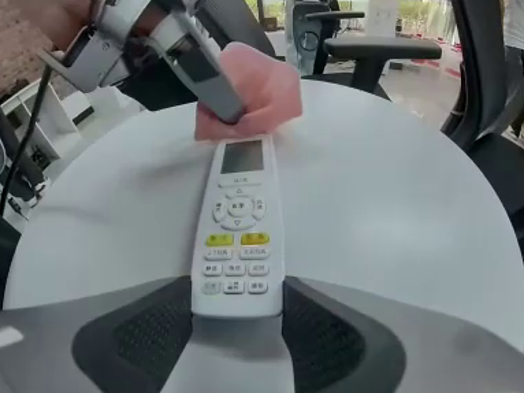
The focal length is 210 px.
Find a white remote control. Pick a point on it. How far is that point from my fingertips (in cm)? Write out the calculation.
Where the fingertips would meet: pixel (228, 275), depth: about 10.7 cm
White remote control: pixel (238, 229), depth: about 12.2 cm
Forward = object depth - fingertip depth = 12.2 - 10.7 = 1.5 cm
Right of the fingertips: about 0.5 cm
Down from the fingertips: about -2.2 cm
Straight-line distance = sqrt(forward^2 + right^2 + down^2) = sqrt(1.5^2 + 0.5^2 + (-2.2)^2) = 2.7 cm
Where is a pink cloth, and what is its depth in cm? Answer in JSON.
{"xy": [251, 103], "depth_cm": 18.8}
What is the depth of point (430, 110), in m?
1.36
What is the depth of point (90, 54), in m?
0.12
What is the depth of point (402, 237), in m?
0.12
